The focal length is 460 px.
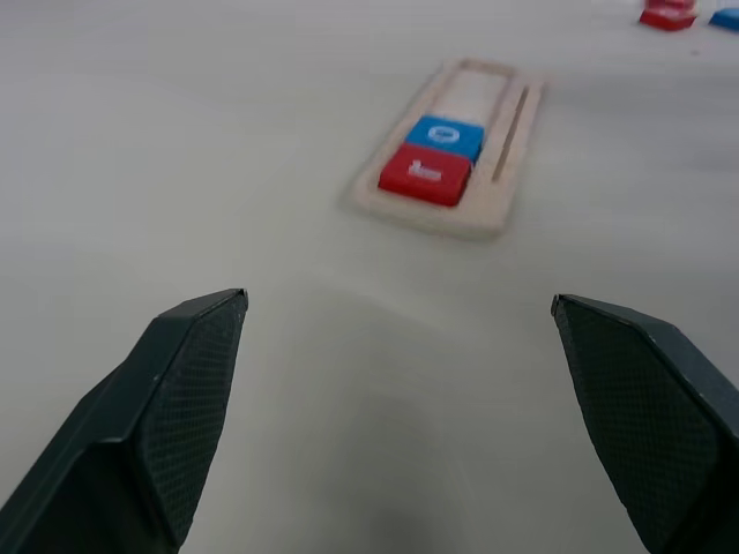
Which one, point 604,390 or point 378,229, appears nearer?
point 604,390

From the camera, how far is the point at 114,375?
0.209ft

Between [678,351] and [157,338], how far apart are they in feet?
0.260

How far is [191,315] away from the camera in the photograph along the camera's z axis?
2.97 inches

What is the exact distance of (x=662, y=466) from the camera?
6.6 centimetres

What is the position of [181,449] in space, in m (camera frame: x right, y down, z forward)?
(-0.028, 0.025, 0.068)

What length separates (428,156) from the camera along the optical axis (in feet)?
0.735

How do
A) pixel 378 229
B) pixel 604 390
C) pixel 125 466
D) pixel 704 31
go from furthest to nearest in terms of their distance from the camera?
pixel 704 31
pixel 378 229
pixel 604 390
pixel 125 466

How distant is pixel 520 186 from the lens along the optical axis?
234 mm

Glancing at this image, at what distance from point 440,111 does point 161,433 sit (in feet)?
0.864

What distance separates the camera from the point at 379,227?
0.687 ft

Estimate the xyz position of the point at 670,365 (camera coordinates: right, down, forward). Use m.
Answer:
(0.044, 0.012, 0.065)

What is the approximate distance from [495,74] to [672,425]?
12.56 inches

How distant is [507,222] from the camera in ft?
0.698

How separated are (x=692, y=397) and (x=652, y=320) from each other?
0.019 meters

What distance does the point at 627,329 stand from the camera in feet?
0.245

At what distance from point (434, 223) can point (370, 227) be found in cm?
2.9

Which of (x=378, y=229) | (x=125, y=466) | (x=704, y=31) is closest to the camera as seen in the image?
(x=125, y=466)

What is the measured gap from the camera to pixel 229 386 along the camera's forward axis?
9.1 cm

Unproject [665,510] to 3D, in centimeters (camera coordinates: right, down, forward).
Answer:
(4.3, 3.4, 6.5)

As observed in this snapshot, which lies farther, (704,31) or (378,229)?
(704,31)

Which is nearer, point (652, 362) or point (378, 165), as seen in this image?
point (652, 362)
